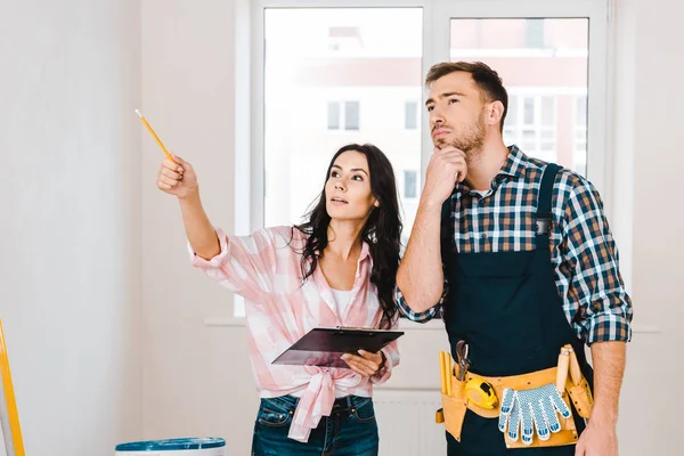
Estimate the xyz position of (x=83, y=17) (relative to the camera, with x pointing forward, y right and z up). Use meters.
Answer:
(2.61, -0.77, 0.63)

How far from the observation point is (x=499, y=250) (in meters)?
1.91

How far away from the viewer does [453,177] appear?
1907 millimetres

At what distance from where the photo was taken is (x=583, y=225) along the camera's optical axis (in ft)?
6.00

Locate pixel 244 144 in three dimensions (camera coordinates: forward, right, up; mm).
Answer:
(3434, -384, 330)

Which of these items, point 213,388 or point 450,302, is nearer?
point 450,302

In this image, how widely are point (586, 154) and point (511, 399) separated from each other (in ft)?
6.23

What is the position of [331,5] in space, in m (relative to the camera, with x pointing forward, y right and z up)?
(3.52, -0.04, 0.90)

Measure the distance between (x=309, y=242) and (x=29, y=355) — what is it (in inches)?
30.3

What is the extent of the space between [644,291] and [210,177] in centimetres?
165

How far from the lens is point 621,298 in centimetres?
182

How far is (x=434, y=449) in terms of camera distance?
10.4ft

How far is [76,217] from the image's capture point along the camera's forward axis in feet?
8.32

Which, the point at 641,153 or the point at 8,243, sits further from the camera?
the point at 641,153

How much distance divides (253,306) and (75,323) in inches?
29.3

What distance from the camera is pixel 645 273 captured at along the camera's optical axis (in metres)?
3.17

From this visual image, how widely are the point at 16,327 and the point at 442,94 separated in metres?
1.17

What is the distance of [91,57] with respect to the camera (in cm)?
267

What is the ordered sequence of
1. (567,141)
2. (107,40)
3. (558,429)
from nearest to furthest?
(558,429) → (107,40) → (567,141)

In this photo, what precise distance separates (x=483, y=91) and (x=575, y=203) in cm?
37

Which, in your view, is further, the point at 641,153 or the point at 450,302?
the point at 641,153

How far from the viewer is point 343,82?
3.55 metres

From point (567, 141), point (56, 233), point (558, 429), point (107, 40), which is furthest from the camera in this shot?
point (567, 141)
